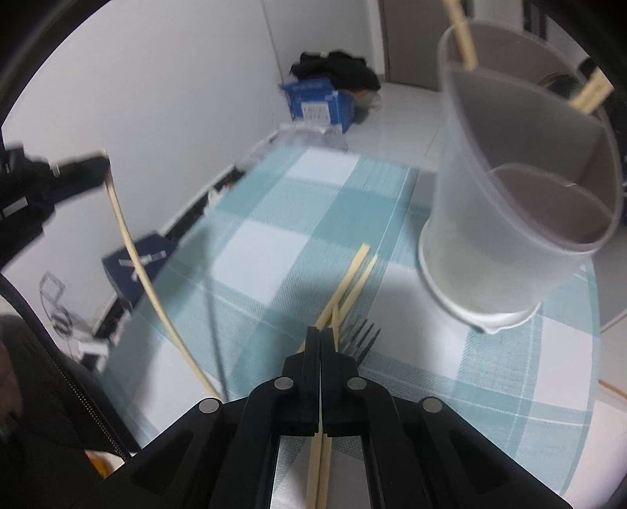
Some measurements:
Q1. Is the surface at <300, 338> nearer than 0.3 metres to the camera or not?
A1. Yes

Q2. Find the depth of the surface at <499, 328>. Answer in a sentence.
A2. Its depth is about 0.123 metres.

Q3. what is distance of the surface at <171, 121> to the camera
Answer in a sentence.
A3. It's about 0.625 metres away.

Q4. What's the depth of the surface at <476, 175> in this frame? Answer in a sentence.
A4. It's 0.073 metres away.

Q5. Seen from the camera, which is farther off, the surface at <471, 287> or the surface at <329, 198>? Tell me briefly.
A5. The surface at <329, 198>, I'd say.

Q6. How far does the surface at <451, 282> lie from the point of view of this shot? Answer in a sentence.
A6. It's roughly 0.135 metres from the lens.

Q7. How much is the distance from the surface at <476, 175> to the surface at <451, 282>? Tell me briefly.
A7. Best guess: 0.079 metres.

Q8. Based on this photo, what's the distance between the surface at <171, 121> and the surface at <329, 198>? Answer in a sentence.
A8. They're about 0.823 metres apart.

